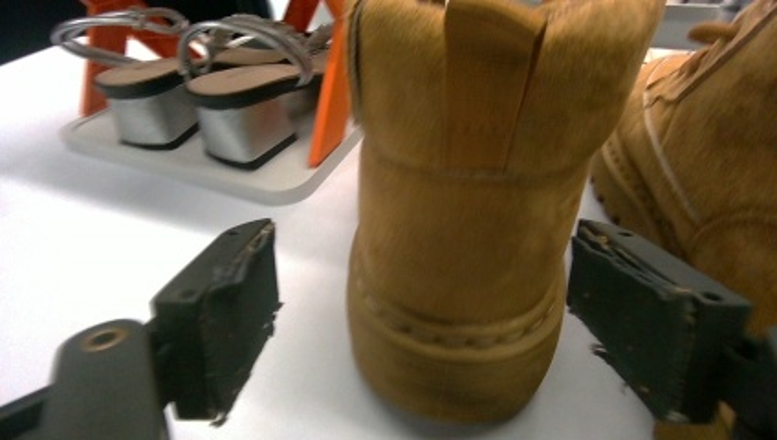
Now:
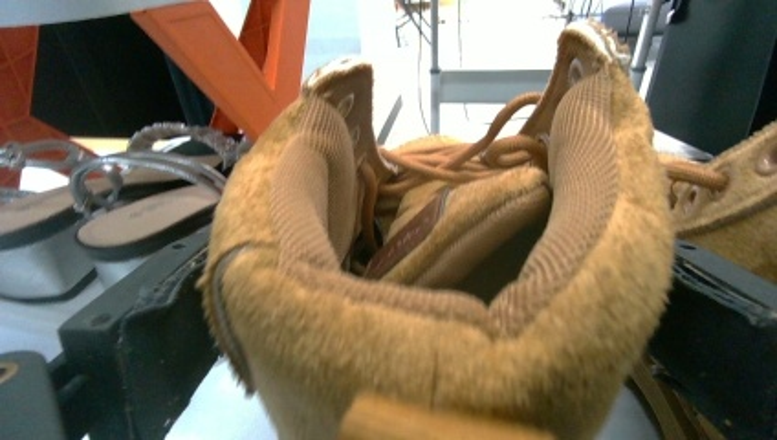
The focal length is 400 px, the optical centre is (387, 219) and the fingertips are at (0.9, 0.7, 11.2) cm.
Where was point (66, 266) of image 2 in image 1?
[172, 121]
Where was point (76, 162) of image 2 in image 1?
[181, 30]
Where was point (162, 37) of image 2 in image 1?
out of view
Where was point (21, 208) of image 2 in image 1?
[136, 68]
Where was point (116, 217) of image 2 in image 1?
[215, 77]
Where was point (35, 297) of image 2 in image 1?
[148, 144]
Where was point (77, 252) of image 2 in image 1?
[182, 108]
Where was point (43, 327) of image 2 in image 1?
[155, 166]
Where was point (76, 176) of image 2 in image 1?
[183, 41]
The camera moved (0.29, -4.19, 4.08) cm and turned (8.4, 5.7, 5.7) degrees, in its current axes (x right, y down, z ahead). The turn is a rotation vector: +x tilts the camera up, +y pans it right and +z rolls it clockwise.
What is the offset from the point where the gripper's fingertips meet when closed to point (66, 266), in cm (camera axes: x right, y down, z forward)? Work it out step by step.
In image 1: (172, 121)
Lens distortion: small
Corrected for the turn = (172, 121) rotated by (-8.4, -5.7, -5.7) degrees = (117, 202)
Parallax in y = 202 − 266 = -64 px
Pixels from centre = 202 − 219 = -17 px
Depth = (focal length × move down − pixels from centre × move ahead) / parallax = (400 × (-4.19) − (-17) × 4.08) / (-64) = (-1676 − (-69.36)) / (-64) = -1606.64 / (-64) = 25.1 cm
Right of the camera ≈ -20.4 cm
Down from the camera ≈ 3.0 cm
From the fingertips = (right, down, depth) − fingertips = (-20.4, 3.0, 25.1) − (0.9, 0.7, 11.2) = (-21.3, 2.3, 13.9) cm
Is that point where the fingertips would close? no
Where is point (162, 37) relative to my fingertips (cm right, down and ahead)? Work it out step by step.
In image 1: out of view, so can't triangulate
Depth ≈ 15.0 cm
Right of the camera ≈ -8.6 cm
Down from the camera ≈ -6.9 cm
From the fingertips = (right, down, depth) − fingertips = (-8.6, -6.9, 15.0) − (0.9, 0.7, 11.2) = (-9.5, -7.6, 3.8) cm
Is that point where the fingertips would close? no
